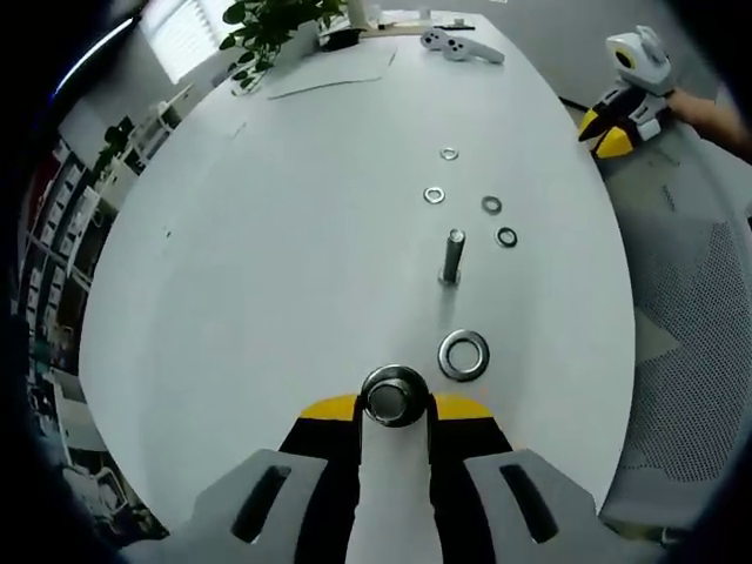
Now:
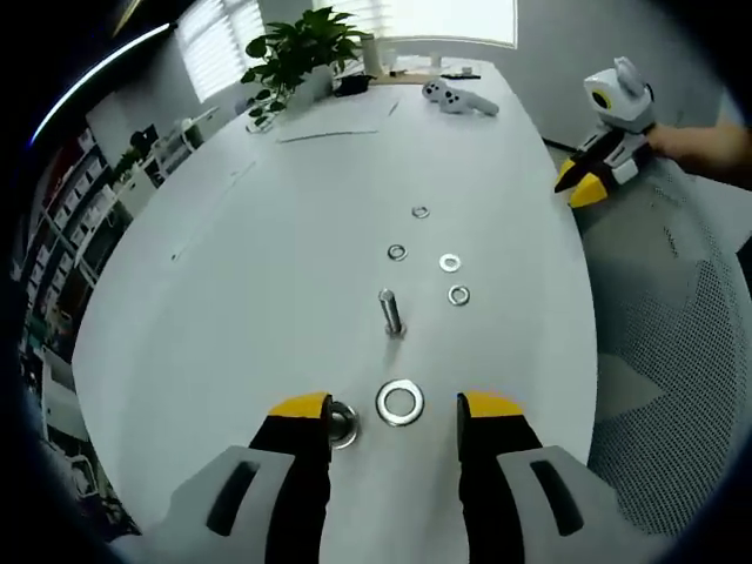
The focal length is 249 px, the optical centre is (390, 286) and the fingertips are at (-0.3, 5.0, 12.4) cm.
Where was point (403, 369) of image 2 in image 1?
[461, 320]
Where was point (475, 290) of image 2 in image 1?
[521, 231]
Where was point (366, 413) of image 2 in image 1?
[427, 371]
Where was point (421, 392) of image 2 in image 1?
[485, 343]
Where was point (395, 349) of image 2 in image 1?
[451, 299]
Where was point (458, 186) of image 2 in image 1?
[481, 129]
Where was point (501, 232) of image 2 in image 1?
[533, 174]
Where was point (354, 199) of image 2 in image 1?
[371, 144]
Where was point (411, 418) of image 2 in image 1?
[478, 371]
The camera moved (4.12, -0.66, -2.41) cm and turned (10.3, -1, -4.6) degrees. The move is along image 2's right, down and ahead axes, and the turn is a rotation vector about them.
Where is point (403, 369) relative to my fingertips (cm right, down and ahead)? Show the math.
In image 1: (461, 320)
Lens distortion: small
Without the rotation = (461, 320) rotated by (-10.3, 1, 4.6) degrees = (464, 374)
Shift in x = 464 - 403 = 61 px
Pixels from centre = 464 - 390 = 74 px
Depth = (focal length * move right - pixels from centre * move ahead) / shift = (249 * 4.12 - 74 * (-2.41)) / 61 = (1025.88 - (-178.34)) / 61 = 1204.22 / 61 = 19.7 cm
Right of the camera ~ 1.1 cm
Down from the camera ~ 6.9 cm
From the fingertips = (right, down, depth) - fingertips = (1.1, 6.9, 19.7) - (-0.3, 5.0, 12.4) = (1.4, 1.9, 7.3) cm
If I closed now, would that point be between the fingertips? no
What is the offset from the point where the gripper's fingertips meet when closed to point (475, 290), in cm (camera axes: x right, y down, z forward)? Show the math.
In image 1: (521, 231)
Lens distortion: too large to triangulate
Depth ~ 21.7 cm
Right of the camera ~ 7.7 cm
Down from the camera ~ 0.4 cm
From the fingertips = (right, down, depth) - fingertips = (7.7, 0.4, 21.7) - (-0.3, 5.0, 12.4) = (8.0, -4.6, 9.3) cm
If I closed now, would that point be between the fingertips? no
